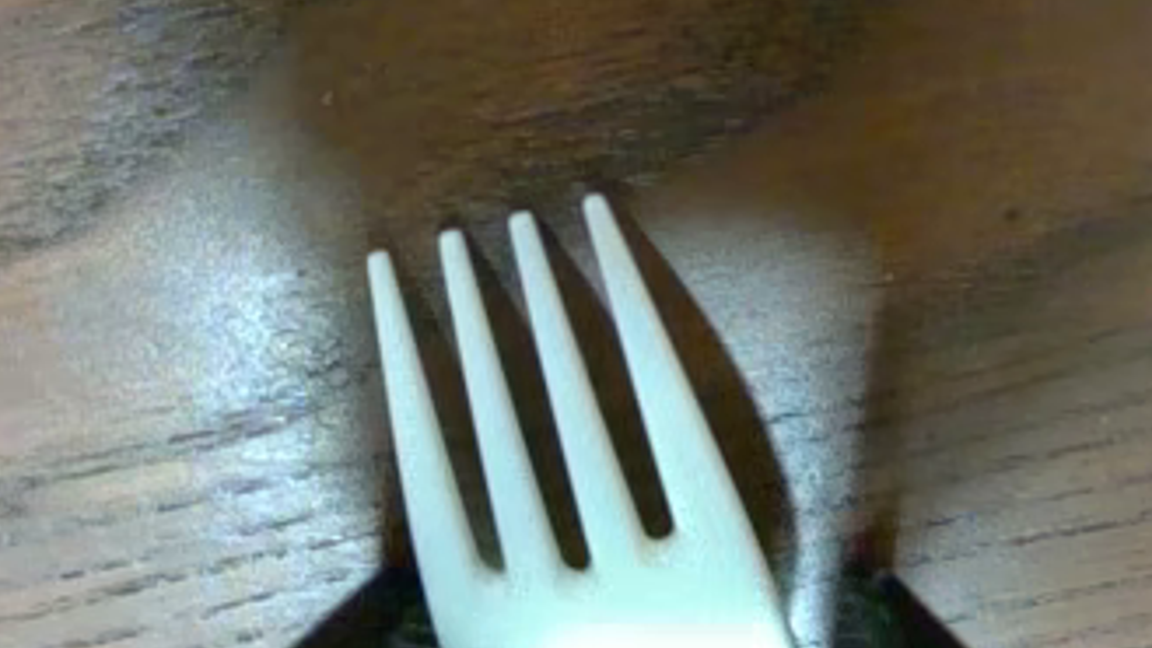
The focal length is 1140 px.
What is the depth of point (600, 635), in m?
0.081
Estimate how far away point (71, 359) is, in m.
0.084
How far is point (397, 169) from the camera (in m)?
0.075
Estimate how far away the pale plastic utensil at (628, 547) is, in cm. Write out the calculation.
Physical size: about 2.5 cm
Opposite edges: (430, 610), (744, 511)
Size in pixels = sqrt((744 - 430)^2 + (610 - 511)^2) = 329 px
Depth = focal length * physical size / size in pixels = 1140 * 2.5 / 329 = 8.7 cm
